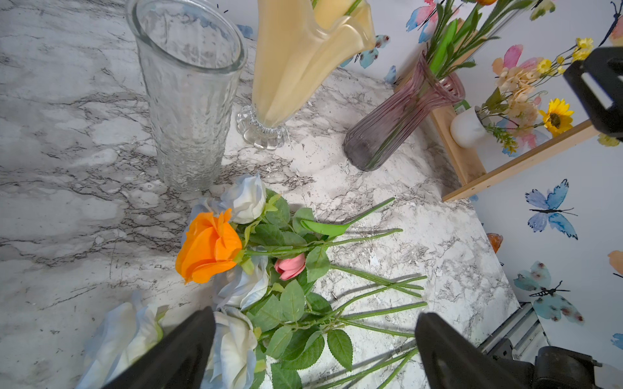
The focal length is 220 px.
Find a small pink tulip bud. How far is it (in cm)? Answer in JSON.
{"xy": [289, 266], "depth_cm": 25.5}
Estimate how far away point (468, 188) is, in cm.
53.7
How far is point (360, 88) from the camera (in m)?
0.619
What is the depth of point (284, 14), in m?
0.197
